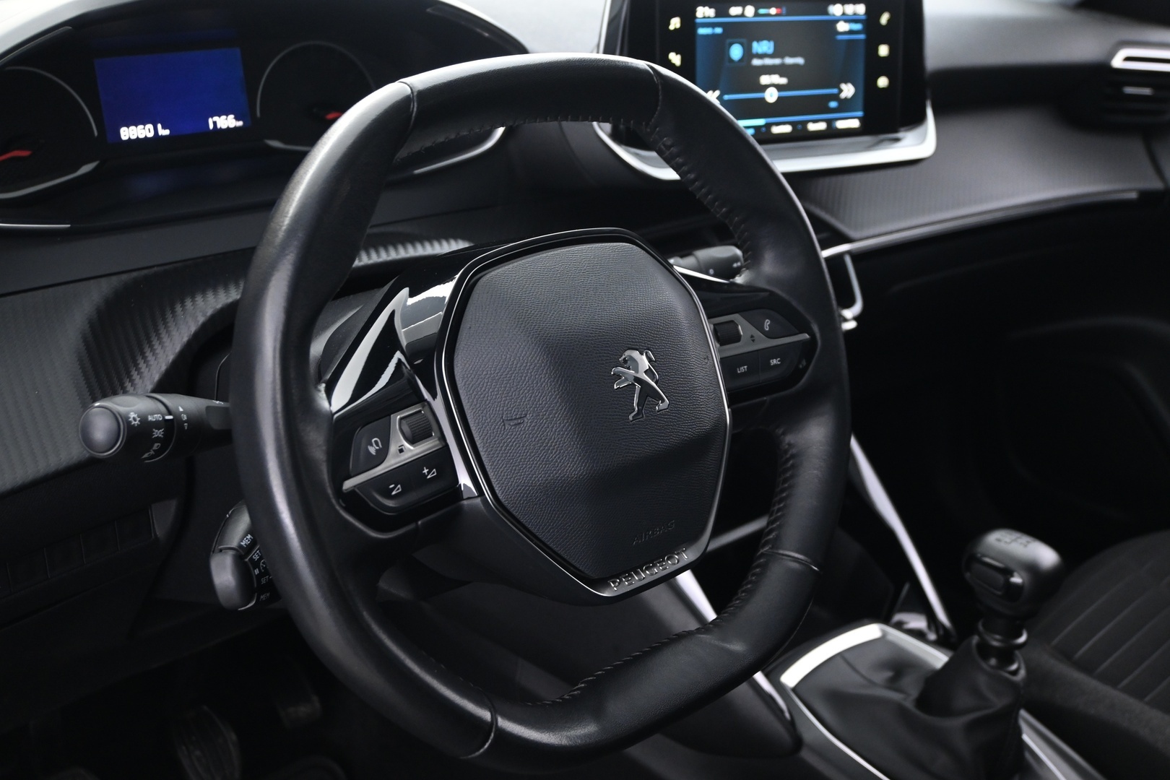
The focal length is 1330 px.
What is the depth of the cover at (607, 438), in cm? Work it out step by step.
Edges: (607, 239), (609, 594)
Actual span ≈ 16.6 cm
Apparent span = √((609 − 607)² + (594 − 239)²) = 355 px
Distance from the camera = focal length × actual span ÷ apparent span = 1330 × 16.6 ÷ 355 = 62.2 cm
